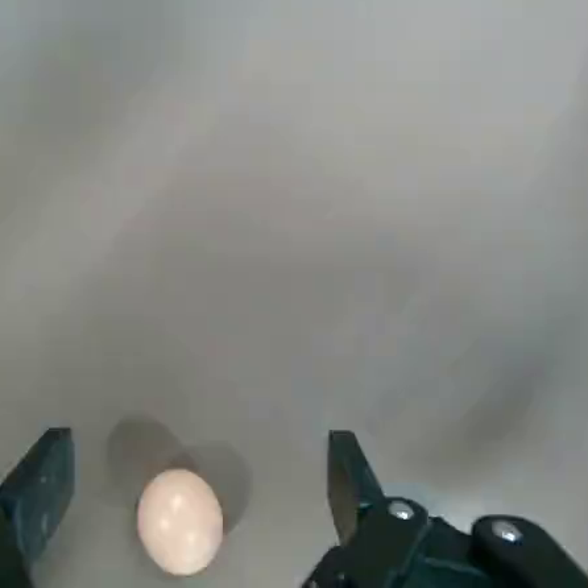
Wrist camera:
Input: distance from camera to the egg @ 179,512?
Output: Depth: 0.247 m.
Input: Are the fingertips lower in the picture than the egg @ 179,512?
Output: No.
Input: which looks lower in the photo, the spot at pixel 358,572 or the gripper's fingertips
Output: In the photo, the spot at pixel 358,572 appears lower than the gripper's fingertips.
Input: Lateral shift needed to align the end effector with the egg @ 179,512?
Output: Looks like 0.018 m to the left.
